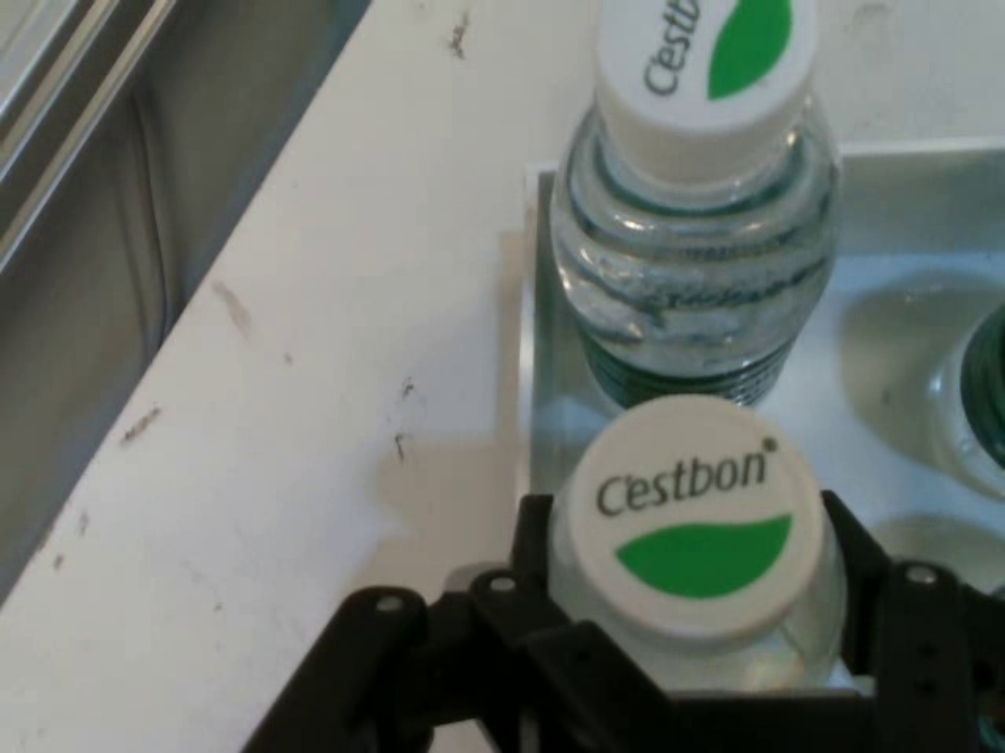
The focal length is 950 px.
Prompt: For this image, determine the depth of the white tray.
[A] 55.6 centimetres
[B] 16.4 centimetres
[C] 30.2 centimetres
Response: [C]

